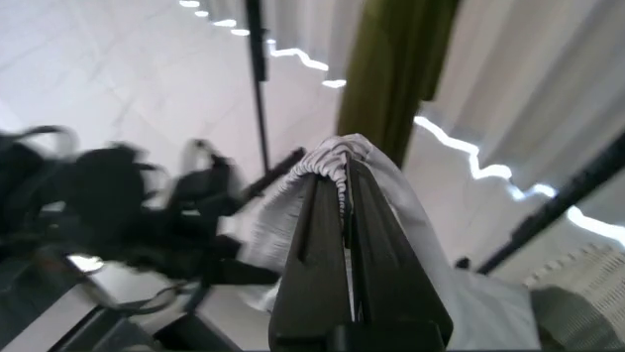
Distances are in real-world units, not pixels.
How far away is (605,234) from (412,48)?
1.167 metres

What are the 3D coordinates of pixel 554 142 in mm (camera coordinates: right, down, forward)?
(820, -114, 1085)

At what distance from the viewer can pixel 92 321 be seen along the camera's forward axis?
0.443 m

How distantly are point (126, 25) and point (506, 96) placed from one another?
2.017m

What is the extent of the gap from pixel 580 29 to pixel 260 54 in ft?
2.888

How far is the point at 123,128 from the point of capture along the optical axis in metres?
1.356

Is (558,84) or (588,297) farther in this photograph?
(558,84)

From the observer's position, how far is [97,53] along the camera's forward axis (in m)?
1.686

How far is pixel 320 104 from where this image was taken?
1.525 m

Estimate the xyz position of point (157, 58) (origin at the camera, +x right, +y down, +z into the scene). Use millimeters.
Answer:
(-813, -621, 1685)

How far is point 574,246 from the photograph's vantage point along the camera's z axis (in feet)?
3.672

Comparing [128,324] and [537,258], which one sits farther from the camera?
[537,258]

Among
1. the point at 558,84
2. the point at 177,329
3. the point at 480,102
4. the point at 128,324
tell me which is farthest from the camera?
the point at 480,102

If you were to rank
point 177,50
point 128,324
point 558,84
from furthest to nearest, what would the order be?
point 177,50, point 558,84, point 128,324

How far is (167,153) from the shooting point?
1.282 meters

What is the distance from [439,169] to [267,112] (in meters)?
0.779

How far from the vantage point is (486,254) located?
3.554 feet

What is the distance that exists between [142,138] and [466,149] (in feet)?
4.459

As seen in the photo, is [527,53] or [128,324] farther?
[527,53]

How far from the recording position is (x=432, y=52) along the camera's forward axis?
0.535m

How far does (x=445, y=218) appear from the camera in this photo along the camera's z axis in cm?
116.6

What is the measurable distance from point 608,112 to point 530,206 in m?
0.410

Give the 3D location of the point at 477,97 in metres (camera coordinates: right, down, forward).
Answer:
(0.625, -0.296, 1.215)
